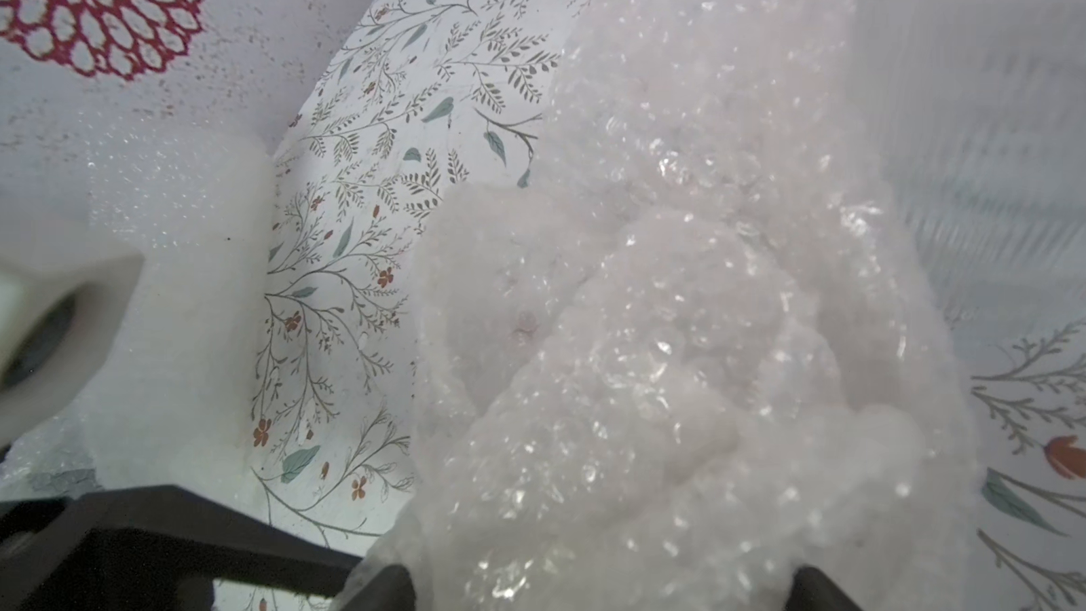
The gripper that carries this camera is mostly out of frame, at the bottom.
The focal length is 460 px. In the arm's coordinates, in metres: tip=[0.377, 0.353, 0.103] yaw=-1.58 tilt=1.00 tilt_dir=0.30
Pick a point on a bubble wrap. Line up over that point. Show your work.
Bubble wrap: at (661, 360)
Where the gripper would land: (705, 591)
Offset right in the picture ≈ 0.018 m, ignoring height (the point only appears left of the landing spot because of the viewpoint)
Offset up in the picture ≈ 0.044 m
Picture right, in the arm's axes = (cos(yaw), sin(yaw)) = (cos(-1.58), sin(-1.58)) = (-0.009, -1.000)
Picture up, in the arm's axes = (-sin(yaw), cos(yaw)) = (1.000, -0.009)
Move = offset right × picture right + offset up × picture up = 0.018 × (-0.009, -1.000) + 0.044 × (1.000, -0.009) = (0.044, -0.018) m
Goal = tip + move = (0.377, 0.353) + (0.044, -0.018) = (0.421, 0.335) m
Distance to move = √(0.044² + (-0.018)²) = 0.048 m
Lined up to begin with (within 0.02 m)? 0.048 ≥ 0.02, so no
